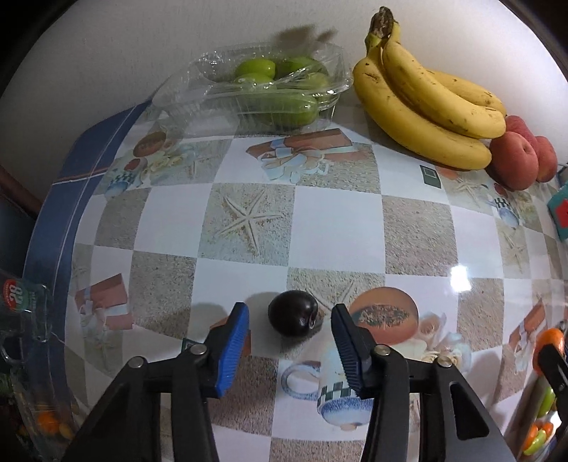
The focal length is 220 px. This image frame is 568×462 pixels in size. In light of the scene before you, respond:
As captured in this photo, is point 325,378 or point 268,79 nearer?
point 325,378

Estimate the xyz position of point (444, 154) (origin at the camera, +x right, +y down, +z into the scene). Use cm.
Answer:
(14.7, -8.9, 15.0)

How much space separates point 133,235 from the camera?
160 mm

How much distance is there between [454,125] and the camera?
0.130 meters

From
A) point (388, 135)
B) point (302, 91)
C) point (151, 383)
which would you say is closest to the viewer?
point (151, 383)

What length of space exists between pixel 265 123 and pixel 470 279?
0.763 feet

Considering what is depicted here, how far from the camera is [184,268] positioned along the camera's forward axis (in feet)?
0.491

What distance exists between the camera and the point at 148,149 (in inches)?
7.87

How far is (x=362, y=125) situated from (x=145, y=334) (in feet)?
0.904

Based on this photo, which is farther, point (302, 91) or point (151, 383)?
point (302, 91)

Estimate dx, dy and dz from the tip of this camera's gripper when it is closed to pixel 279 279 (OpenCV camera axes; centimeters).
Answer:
(-0.5, -1.5, 1.3)

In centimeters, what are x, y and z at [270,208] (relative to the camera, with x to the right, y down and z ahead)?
(-1.3, -3.1, 15.9)

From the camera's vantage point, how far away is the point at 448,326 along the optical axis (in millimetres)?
123

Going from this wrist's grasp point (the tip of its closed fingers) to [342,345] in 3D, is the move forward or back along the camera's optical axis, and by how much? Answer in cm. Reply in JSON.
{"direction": "back", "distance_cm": 3.7}

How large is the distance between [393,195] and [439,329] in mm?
111

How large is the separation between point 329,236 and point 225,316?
0.090 m

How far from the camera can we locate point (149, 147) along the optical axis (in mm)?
201

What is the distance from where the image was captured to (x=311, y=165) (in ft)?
0.556

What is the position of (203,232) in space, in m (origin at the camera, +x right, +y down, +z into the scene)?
(-0.064, -0.013, 0.156)

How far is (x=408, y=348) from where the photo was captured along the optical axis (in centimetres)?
12.3

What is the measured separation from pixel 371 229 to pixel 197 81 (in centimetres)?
26.3

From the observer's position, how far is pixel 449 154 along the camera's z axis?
5.80 inches

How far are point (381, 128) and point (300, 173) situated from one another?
0.308ft

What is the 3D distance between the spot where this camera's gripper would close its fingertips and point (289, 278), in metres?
0.021

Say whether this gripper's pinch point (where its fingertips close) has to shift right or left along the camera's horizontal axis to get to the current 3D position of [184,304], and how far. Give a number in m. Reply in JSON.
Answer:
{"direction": "left", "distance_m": 0.074}

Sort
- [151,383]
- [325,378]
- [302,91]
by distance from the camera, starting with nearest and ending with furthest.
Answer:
[151,383]
[325,378]
[302,91]

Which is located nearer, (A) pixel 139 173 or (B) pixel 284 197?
(B) pixel 284 197
